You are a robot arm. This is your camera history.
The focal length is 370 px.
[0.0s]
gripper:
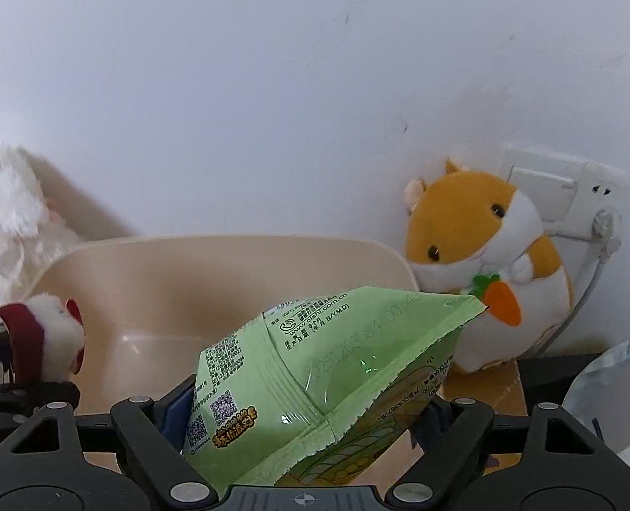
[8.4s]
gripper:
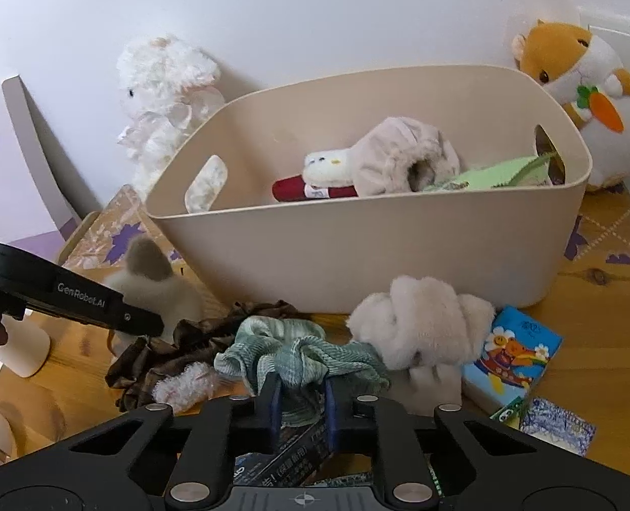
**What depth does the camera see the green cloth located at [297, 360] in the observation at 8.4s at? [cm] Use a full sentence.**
Seen from the camera, the green cloth located at [297, 360] in the observation at 8.4s lies at a depth of 11.7 cm.

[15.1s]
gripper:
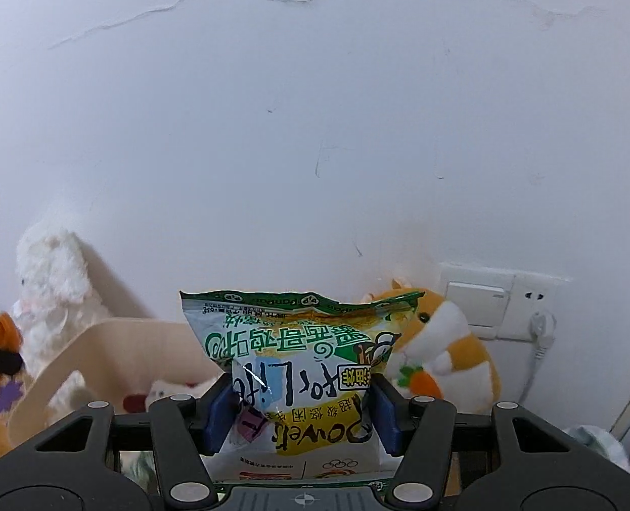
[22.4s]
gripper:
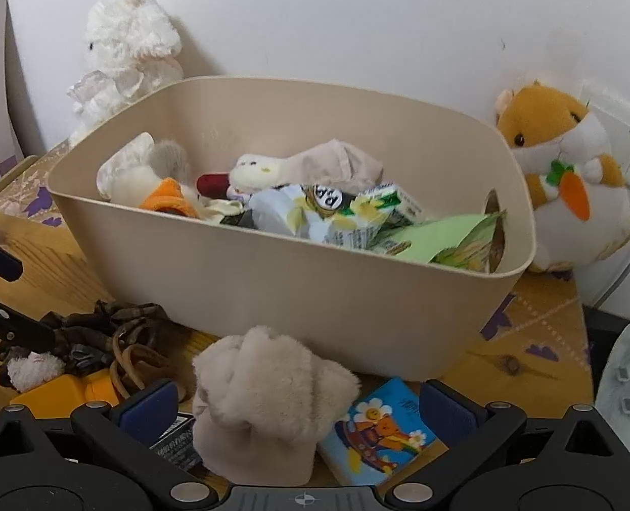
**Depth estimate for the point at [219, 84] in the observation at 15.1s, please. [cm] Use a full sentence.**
From the lens, the point at [219, 84] in the observation at 15.1s is about 33.7 cm away.

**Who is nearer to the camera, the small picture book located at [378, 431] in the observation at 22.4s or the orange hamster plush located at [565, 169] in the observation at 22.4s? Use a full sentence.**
Of the small picture book located at [378, 431] in the observation at 22.4s and the orange hamster plush located at [565, 169] in the observation at 22.4s, the lower depth value goes to the small picture book.

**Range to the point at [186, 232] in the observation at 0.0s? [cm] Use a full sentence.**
The range from the camera to the point at [186, 232] in the observation at 0.0s is 36.1 cm.

